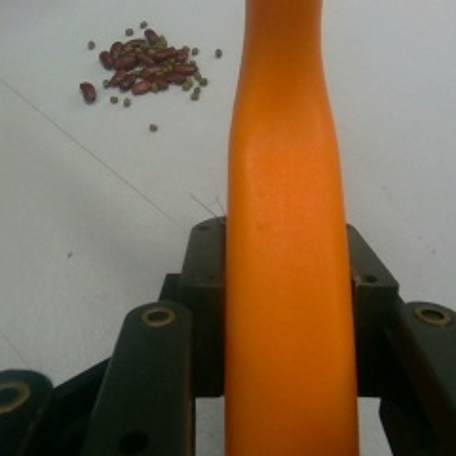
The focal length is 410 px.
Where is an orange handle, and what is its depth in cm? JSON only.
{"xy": [291, 371], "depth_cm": 6.9}
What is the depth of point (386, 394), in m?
0.07
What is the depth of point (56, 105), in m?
0.26
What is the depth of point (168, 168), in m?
0.23
